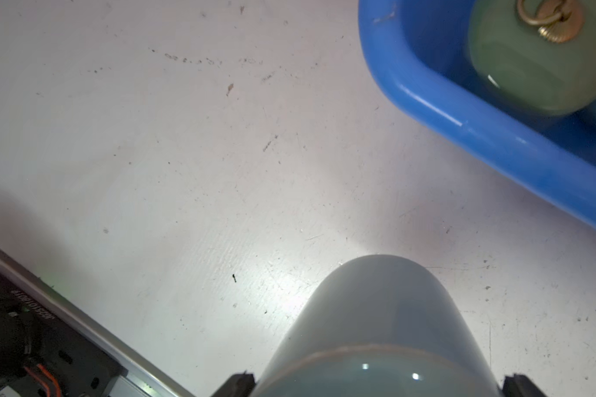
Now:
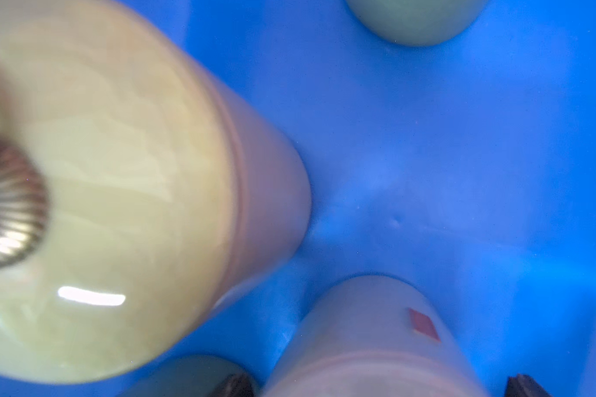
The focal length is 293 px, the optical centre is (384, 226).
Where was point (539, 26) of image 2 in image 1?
out of view
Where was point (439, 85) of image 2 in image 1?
out of view
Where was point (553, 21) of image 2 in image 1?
out of view
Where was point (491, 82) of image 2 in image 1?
out of view
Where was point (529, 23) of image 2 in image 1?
out of view
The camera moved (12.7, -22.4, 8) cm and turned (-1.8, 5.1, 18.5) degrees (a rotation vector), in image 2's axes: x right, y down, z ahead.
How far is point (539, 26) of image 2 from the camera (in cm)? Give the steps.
In image 1: out of view, so can't triangulate
Estimated depth ≈ 14.6 cm
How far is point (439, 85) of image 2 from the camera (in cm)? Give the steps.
In image 1: out of view, so can't triangulate
Estimated depth ≈ 14.8 cm
